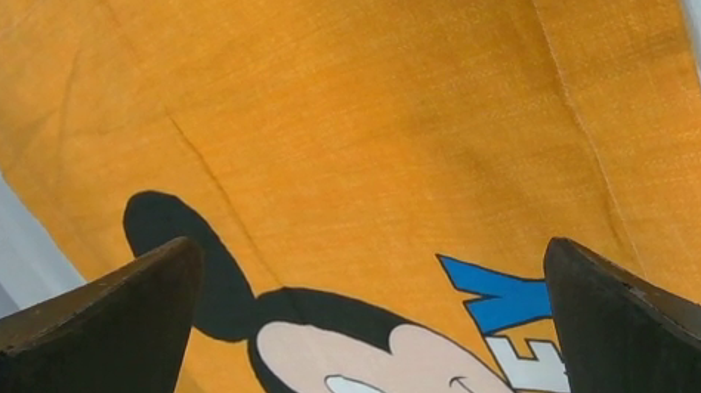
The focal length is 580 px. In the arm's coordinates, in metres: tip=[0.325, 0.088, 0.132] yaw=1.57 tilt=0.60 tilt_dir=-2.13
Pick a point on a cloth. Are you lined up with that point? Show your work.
Cloth: pixel (364, 50)
Where the gripper would land if it went straight down: (515, 86)
Gap right in the image ≈ -0.071 m
Gap up in the image ≈ 0.001 m
Image right, in the arm's axes = (cos(yaw), sin(yaw)) = (cos(1.57), sin(1.57)) = (0.001, 1.000)
Image up, in the arm's axes = (-sin(yaw), cos(yaw)) = (-1.000, 0.001)
Move = gap right · image right + gap up · image up = -0.071 · (0.001, 1.000) + 0.001 · (-1.000, 0.001) = (-0.001, -0.071) m
New position = tip + move = (0.325, 0.088) + (-0.001, -0.071) = (0.324, 0.017) m
Distance to move = √((-0.001)² + (-0.071)²) = 0.071 m
Lined up (within 0.02 m)? 0.071 ≥ 0.02, so no
